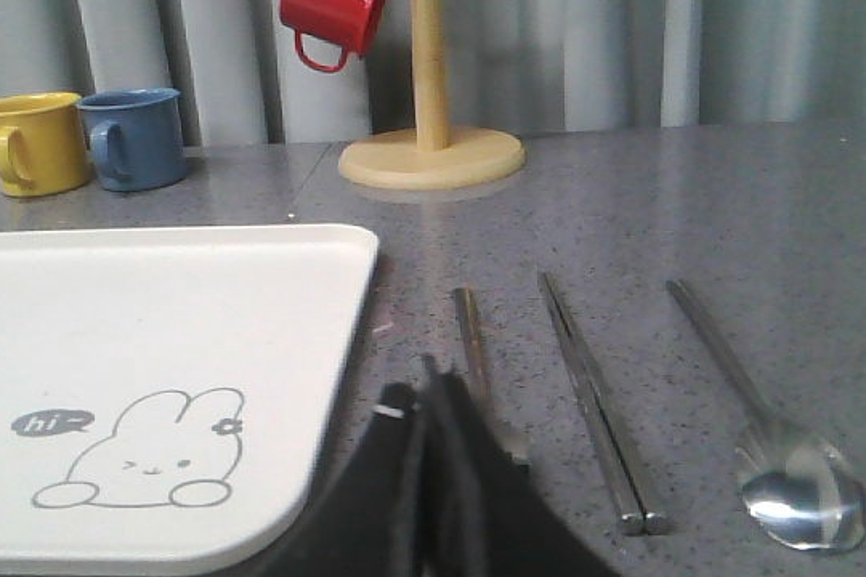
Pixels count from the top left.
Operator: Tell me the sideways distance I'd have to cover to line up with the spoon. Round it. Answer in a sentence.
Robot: The arm's lateral step to align the jaws with the spoon is 0.12 metres to the right.
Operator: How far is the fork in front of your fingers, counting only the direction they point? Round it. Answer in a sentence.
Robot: For the fingertips to be even with the fork, the arm must advance 0.20 metres.
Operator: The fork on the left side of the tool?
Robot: No
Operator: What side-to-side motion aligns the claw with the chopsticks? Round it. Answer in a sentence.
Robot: The left/right displacement of the chopsticks relative to the tool tip is 0.07 metres to the right.
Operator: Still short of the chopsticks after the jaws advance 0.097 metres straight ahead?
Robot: Yes
